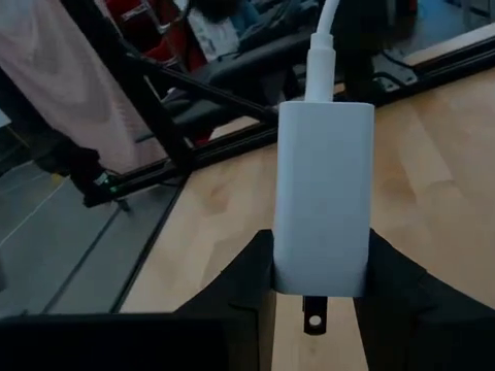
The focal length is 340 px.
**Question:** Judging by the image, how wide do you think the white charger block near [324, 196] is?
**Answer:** About 0.024 m.

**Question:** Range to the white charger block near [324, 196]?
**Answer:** About 0.085 m.

